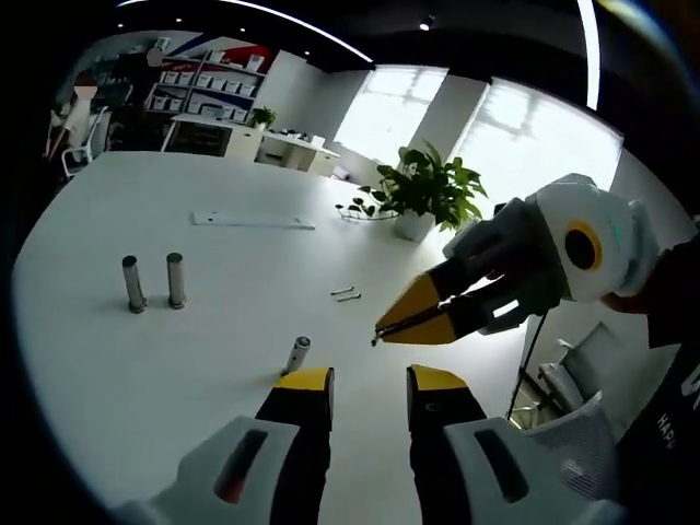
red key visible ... N
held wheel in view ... N
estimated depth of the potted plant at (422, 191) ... 72.8 centimetres
